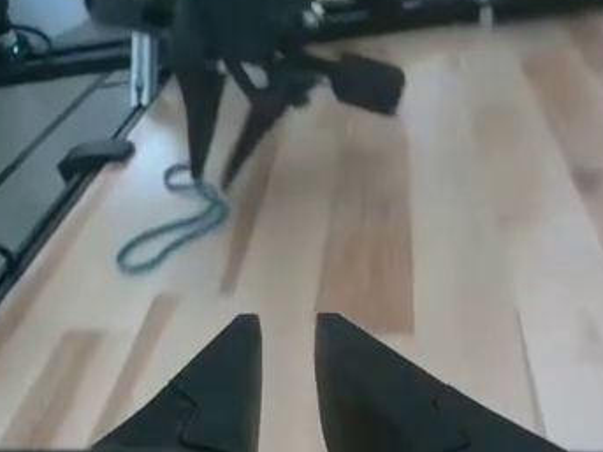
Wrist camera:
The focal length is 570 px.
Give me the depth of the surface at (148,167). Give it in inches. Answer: The surface at (148,167) sits about 16.8 in away.
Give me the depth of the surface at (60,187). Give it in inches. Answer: The surface at (60,187) sits about 17.0 in away.
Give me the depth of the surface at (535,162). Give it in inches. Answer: The surface at (535,162) sits about 14.1 in away.
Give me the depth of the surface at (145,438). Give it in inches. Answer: The surface at (145,438) sits about 2.3 in away.
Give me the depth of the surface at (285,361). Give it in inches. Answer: The surface at (285,361) sits about 10.0 in away.
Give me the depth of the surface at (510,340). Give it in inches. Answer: The surface at (510,340) sits about 9.8 in away.
